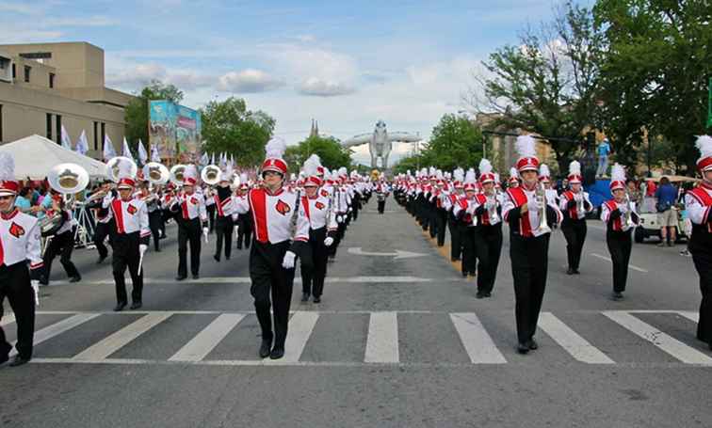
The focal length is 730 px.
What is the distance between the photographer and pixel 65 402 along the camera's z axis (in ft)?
19.8

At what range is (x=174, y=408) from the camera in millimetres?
5793

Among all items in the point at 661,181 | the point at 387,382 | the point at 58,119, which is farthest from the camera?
the point at 58,119

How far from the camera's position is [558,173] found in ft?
229

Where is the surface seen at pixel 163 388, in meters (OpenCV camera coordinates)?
(-1.68, 1.52, 6.39)

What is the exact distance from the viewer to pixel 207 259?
17750 millimetres

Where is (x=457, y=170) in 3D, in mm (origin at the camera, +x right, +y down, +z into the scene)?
(2413, -1033, 17484)

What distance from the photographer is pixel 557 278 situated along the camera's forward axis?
542 inches

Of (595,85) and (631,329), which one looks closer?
(631,329)

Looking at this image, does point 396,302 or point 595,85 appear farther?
point 595,85

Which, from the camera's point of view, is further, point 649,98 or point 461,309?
point 649,98

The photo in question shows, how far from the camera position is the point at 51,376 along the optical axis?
22.7ft

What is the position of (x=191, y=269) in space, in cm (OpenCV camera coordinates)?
(-321, 108, 1431)

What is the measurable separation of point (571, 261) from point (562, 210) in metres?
1.07

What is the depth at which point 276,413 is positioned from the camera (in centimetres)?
567

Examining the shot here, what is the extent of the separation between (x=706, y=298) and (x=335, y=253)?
11063mm

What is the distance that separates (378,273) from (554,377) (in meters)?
8.11

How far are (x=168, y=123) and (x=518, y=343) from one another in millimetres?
69524

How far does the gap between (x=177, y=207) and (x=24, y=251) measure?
6.74 m

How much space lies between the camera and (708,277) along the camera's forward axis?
26.0 ft

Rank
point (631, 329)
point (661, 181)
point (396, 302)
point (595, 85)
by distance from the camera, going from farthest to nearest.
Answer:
point (595, 85)
point (661, 181)
point (396, 302)
point (631, 329)

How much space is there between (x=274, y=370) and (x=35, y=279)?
2.77m

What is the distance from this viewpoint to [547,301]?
11.1 m
